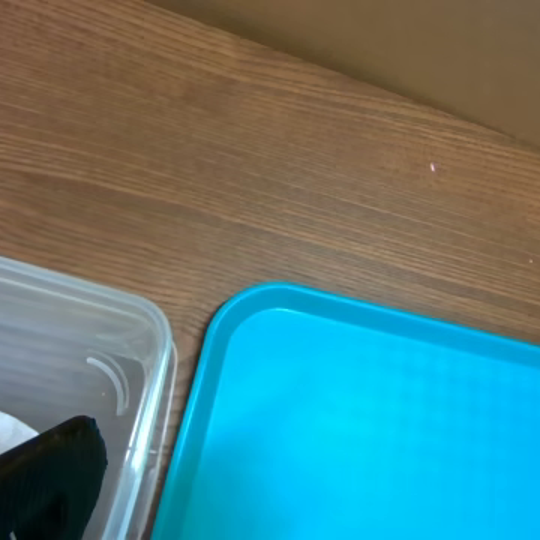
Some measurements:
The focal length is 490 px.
> Please say distance from gripper finger tip until the teal tray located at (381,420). Reply in plain English.
roughly 24.8 centimeters
